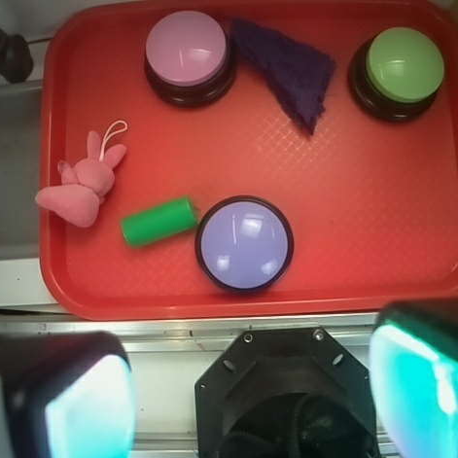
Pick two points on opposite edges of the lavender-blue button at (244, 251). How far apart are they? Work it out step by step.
True size ~ 8.2 cm
Edges: (244, 195), (244, 292)
Size in pixels = 292 - 195 = 97 px
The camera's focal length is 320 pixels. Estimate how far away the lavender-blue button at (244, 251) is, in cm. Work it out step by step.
Depth = focal length * true size / size in pixels = 320 * 8.2 / 97 = 27.1 cm
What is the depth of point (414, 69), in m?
0.291
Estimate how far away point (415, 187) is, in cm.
32.3
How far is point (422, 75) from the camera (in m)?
0.291
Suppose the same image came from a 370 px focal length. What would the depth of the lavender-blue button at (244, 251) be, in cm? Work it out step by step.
Depth = focal length * true size / size in pixels = 370 * 8.2 / 97 = 31.3 cm
